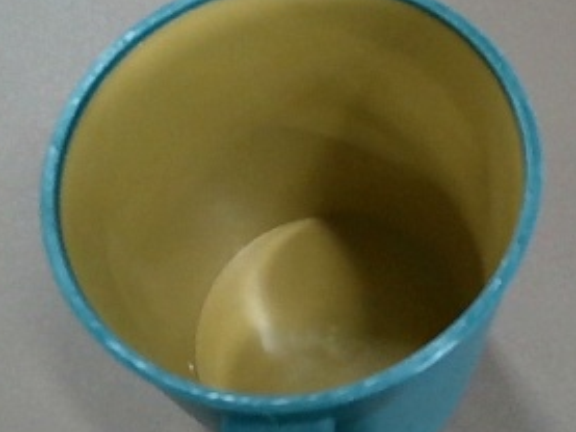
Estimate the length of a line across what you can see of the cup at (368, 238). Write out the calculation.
Physical size ≈ 7.1 cm
Edge pixels: (128, 365), (538, 150)
Apparent size = √((538 − 128)² + (365 − 150)²) = 463 px
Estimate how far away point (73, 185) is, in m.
0.138
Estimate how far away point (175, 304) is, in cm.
19.4
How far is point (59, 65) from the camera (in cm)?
26.6
